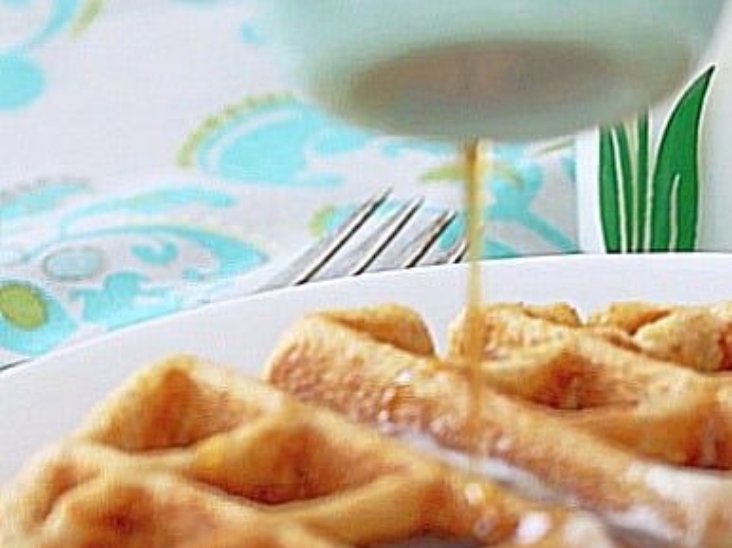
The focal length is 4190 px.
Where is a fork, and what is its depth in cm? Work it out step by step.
Position in the image: (376, 243)
Edge pixels: (258, 285), (454, 222)
Apparent size = sqrt((454 - 258)^2 + (285 - 222)^2) = 206 px
Actual size: about 3.6 cm
Depth = focal length * actual size / apparent size = 4190 * 3.6 / 206 = 73.2 cm
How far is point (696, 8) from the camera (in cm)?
52.3
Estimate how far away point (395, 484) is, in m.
0.579
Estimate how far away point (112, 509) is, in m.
0.576
